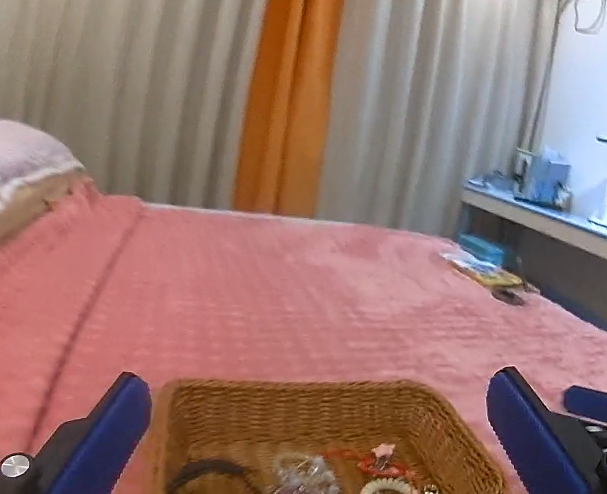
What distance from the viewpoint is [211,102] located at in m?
1.836

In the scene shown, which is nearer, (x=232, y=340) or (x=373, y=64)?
(x=232, y=340)

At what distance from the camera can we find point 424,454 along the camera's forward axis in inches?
15.13

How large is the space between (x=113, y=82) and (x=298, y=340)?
166.3 cm

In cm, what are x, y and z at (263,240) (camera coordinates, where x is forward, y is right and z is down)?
(115.6, -10.8, -1.9)

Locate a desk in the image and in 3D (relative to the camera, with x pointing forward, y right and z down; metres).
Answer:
(582,229), at (1.431, 1.112, -0.079)

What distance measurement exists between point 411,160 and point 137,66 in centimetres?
146.7

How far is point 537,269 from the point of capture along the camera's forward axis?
2101mm

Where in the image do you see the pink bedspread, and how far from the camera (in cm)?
[252,297], 75.5 cm

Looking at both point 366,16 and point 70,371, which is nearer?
point 70,371

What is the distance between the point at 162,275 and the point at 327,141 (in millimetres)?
1498

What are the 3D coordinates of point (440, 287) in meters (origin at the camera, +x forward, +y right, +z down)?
(0.990, 0.333, 0.098)

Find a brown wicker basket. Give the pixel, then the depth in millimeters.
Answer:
[486,480], 300 millimeters

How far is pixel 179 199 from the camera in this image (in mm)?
1959

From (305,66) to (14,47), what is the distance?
1481 mm

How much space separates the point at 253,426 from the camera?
15.25 inches

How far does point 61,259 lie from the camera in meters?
0.732

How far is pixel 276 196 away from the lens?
2.046 m

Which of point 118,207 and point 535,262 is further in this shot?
point 535,262

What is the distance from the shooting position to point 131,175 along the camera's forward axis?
73.11 inches
